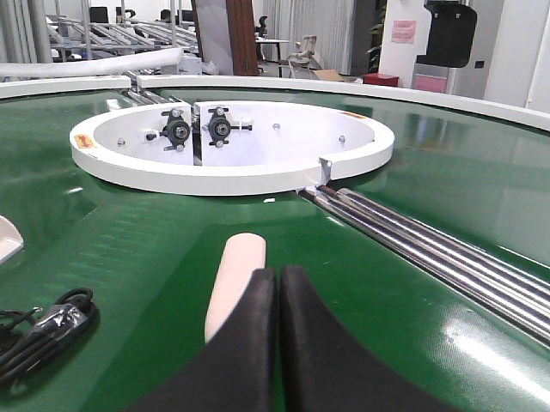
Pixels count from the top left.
The actual distance between the point at (247, 204) and the point at (97, 371) is close to 0.323 m.
The point at (309, 133) sits 1.112 m from the camera.
The z-distance from the camera to the point at (300, 242) is 0.512 m.
